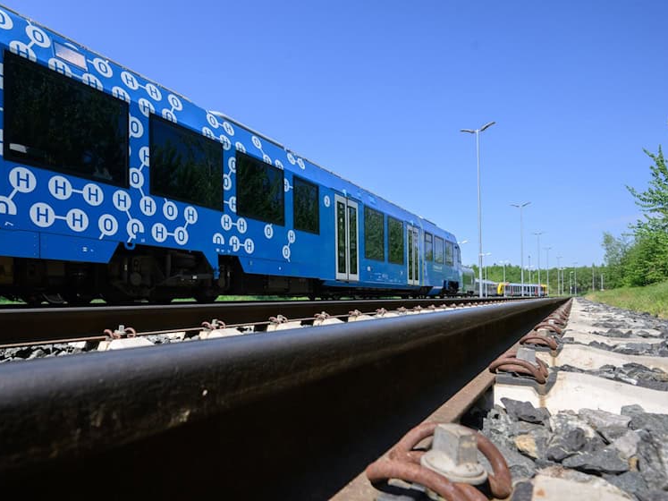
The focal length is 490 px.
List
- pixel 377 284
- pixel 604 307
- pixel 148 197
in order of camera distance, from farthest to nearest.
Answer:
pixel 604 307, pixel 377 284, pixel 148 197

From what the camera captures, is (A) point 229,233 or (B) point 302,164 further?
(B) point 302,164

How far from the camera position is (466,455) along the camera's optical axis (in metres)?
1.19

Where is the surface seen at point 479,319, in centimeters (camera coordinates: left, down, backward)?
(-94, 45, -323)

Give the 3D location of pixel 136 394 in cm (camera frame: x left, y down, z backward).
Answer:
(28, 21, -67)

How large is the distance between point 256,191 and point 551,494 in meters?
7.30

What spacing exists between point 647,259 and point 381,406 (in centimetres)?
4180

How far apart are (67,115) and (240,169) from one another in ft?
10.2

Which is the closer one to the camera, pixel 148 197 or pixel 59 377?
pixel 59 377

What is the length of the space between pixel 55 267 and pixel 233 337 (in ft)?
16.4

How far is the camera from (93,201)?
16.9ft

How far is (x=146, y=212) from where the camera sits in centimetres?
588

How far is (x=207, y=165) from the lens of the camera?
700 centimetres

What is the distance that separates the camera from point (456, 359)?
267 cm

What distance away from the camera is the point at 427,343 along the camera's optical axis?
2.15 meters

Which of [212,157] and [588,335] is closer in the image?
[588,335]

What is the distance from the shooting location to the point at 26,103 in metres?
4.58

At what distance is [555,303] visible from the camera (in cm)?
1412

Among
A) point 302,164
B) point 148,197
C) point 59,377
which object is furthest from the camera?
point 302,164

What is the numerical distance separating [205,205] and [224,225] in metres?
0.50

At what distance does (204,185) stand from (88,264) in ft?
6.37

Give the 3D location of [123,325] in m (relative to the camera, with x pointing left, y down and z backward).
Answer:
(1.88, 0.67, -4.22)

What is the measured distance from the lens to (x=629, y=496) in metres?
1.35
